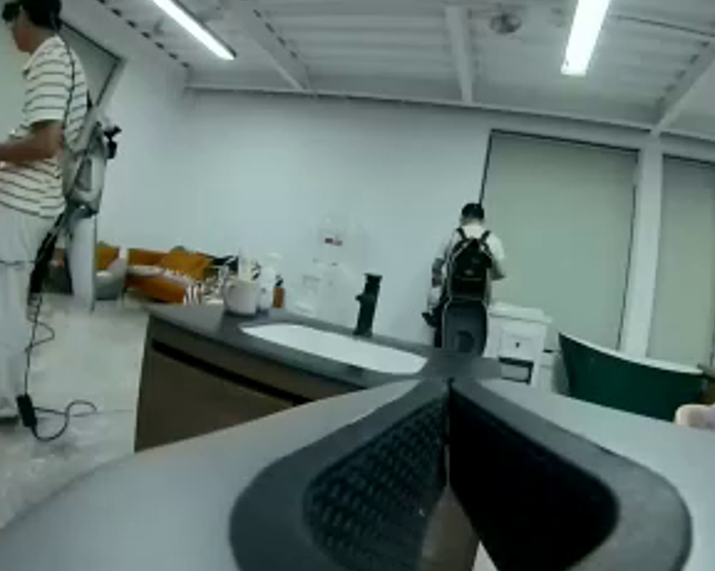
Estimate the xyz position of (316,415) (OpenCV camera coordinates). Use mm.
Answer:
(-11, 33, 97)

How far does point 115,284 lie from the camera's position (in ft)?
11.795

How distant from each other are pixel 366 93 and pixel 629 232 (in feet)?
10.094

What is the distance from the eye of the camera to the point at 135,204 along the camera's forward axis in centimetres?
427.1

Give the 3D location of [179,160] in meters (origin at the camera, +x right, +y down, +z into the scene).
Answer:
(-2.266, -1.455, 4.430)

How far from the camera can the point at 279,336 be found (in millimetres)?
935

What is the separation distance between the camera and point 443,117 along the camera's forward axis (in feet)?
11.378

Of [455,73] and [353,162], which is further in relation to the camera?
[353,162]

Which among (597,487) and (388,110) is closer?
(597,487)

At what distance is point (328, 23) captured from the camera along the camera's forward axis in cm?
278.2

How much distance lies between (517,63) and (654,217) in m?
2.004

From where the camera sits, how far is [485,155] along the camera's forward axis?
3.342m

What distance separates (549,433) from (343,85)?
4.202 m

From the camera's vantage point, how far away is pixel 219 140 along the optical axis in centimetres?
426.2

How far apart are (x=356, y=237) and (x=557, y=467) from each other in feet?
11.815

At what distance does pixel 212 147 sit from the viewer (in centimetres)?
428.7

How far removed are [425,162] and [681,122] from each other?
2609 millimetres

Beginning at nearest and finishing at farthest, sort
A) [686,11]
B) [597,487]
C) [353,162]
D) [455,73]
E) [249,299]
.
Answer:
[597,487] < [249,299] < [686,11] < [455,73] < [353,162]

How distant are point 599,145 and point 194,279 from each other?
425.1cm

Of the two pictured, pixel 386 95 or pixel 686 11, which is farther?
pixel 386 95

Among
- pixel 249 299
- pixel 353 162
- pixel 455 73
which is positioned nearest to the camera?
pixel 249 299

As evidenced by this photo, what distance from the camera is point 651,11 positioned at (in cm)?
148.3

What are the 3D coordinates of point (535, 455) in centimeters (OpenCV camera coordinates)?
(3.7, 3.9, 7.6)
